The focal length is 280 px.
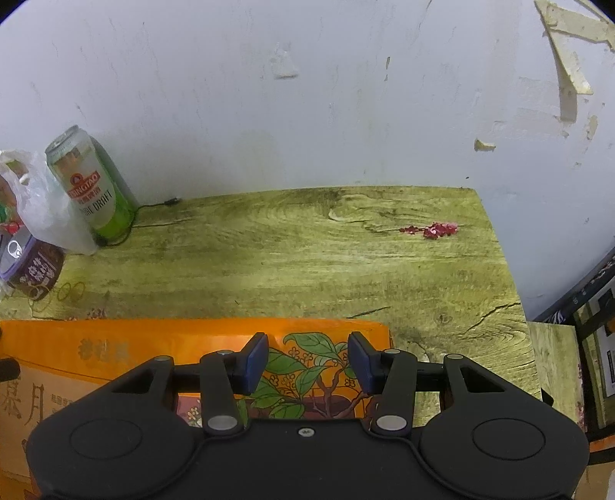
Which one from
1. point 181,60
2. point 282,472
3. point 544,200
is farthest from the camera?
point 544,200

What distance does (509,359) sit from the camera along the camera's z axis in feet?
0.663

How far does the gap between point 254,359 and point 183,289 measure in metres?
0.206

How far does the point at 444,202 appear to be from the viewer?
1.024ft

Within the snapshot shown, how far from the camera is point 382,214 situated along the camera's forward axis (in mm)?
308

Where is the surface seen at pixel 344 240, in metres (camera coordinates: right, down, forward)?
(0.037, -0.031, 0.293)

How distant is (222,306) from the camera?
0.264 metres

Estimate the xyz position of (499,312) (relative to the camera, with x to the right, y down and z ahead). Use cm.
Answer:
(18.1, 4.0, 22.8)

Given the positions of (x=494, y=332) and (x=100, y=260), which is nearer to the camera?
(x=494, y=332)

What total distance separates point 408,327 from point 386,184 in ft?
0.601

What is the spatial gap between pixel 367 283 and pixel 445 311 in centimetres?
7.8

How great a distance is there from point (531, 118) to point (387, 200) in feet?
0.697

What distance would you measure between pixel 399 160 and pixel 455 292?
0.160m

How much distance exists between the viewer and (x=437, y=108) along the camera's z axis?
9.44 inches

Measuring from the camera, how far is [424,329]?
0.758 feet

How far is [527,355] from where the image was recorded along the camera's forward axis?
0.200m

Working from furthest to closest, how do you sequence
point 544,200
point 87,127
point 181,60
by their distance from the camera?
point 544,200, point 87,127, point 181,60

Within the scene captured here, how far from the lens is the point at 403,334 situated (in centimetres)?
23.1

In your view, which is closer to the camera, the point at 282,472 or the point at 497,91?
the point at 282,472

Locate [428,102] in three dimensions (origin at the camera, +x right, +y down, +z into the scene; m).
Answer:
(0.121, -0.169, 0.236)

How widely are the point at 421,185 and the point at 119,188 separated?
1.336 feet

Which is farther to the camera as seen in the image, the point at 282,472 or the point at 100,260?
the point at 100,260

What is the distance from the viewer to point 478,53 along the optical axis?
0.178 meters
